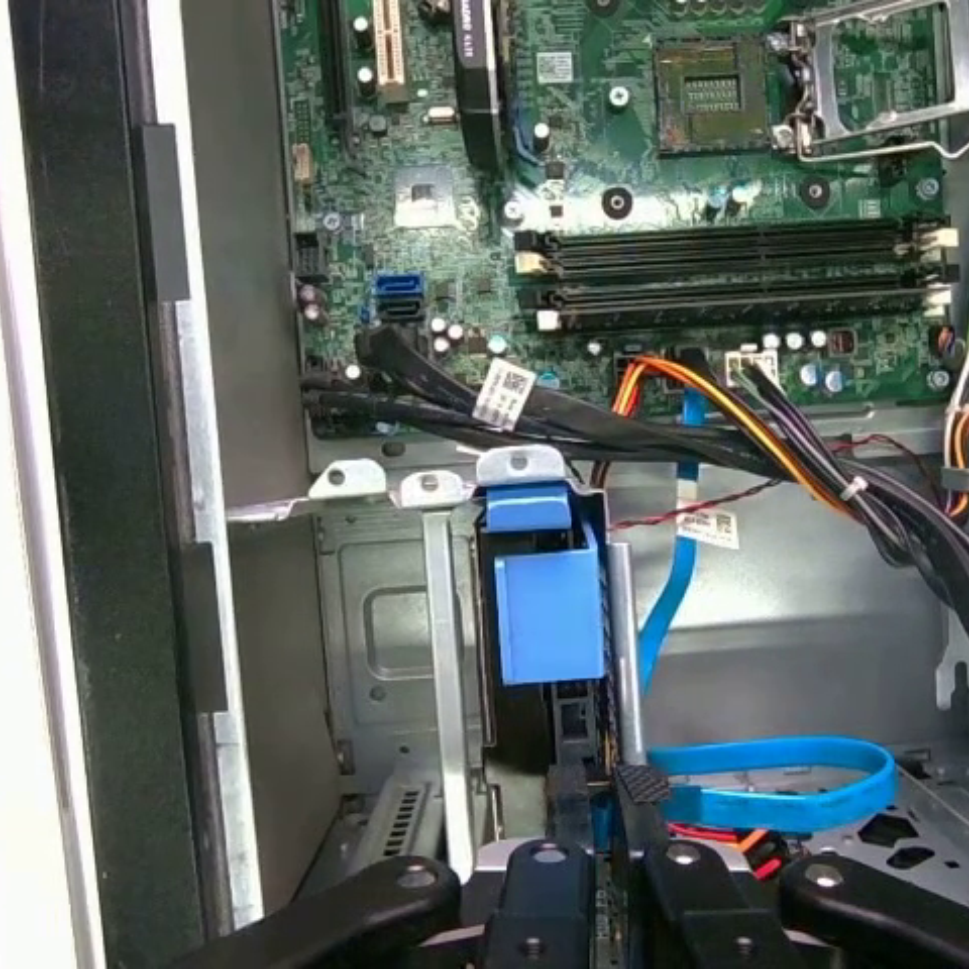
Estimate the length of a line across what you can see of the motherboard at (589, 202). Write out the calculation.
True size ~ 24.5 cm
Edge pixels: (293, 202), (943, 202)
Apparent size = 943 - 293 = 650 px
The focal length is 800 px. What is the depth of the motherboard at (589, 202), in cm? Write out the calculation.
Distance from the camera = focal length * true size / apparent size = 800 * 24.5 / 650 = 30.2 cm
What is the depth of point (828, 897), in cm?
10.4
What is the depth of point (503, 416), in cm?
23.4
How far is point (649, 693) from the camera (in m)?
0.326
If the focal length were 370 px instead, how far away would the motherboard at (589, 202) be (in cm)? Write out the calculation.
Distance from the camera = focal length * true size / apparent size = 370 * 24.5 / 650 = 13.9 cm
